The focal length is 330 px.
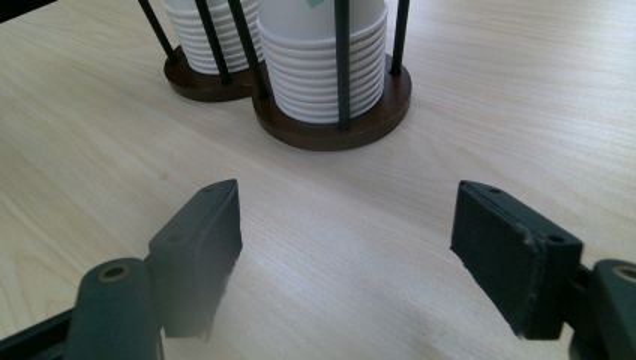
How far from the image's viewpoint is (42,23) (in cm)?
38.3

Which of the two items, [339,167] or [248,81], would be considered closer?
[339,167]

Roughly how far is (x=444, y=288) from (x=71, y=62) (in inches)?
14.71

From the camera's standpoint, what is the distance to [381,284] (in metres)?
0.143

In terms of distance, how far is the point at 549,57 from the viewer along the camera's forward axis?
0.770 feet

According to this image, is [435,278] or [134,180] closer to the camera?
[435,278]

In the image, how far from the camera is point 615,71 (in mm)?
218

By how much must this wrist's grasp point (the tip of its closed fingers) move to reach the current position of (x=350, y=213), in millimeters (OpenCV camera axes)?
(8, 11, 55)

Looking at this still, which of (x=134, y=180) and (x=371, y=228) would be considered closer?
(x=371, y=228)

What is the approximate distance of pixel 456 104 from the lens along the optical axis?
0.213 metres

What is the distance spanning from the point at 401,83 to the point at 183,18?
151 mm

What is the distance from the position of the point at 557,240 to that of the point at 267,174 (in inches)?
5.84

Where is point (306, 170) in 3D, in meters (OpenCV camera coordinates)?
(-0.006, -0.005, 0.190)

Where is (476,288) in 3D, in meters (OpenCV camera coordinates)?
(0.067, 0.046, 0.137)

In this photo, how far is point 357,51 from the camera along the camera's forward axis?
6.51 inches

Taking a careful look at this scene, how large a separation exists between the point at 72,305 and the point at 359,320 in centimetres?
13.2

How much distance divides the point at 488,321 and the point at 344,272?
0.061 meters

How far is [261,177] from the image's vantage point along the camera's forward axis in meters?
0.189

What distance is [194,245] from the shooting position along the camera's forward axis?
0.221ft

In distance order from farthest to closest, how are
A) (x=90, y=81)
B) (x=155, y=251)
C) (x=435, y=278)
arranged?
(x=90, y=81)
(x=435, y=278)
(x=155, y=251)

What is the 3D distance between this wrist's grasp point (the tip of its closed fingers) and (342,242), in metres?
0.051

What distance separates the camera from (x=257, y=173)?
192 mm

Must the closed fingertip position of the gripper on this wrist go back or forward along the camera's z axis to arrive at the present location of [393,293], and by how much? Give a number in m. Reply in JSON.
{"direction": "forward", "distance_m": 0.027}

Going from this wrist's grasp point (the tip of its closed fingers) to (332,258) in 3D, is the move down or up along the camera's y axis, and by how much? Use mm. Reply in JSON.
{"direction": "down", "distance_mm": 30}

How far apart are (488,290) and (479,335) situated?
2.27 inches

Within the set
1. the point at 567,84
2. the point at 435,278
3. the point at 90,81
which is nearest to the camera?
the point at 435,278

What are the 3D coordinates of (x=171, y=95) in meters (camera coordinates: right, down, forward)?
(-0.114, -0.066, 0.255)
